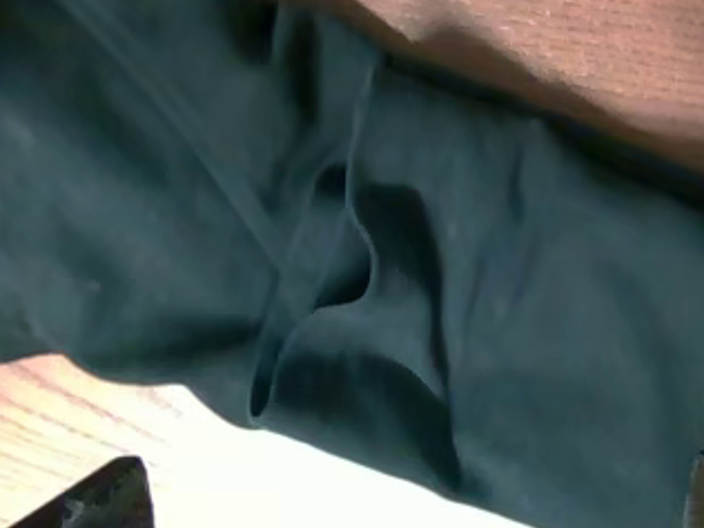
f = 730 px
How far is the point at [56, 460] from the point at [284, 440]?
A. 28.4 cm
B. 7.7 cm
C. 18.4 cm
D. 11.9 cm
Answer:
D
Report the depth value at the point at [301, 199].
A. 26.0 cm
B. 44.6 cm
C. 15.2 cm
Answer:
A
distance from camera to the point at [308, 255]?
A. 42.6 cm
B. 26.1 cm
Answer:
B
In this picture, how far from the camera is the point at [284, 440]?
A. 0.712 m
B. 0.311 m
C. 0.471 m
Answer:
B
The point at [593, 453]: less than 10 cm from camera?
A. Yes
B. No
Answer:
B
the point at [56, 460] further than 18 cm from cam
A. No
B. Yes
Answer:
B
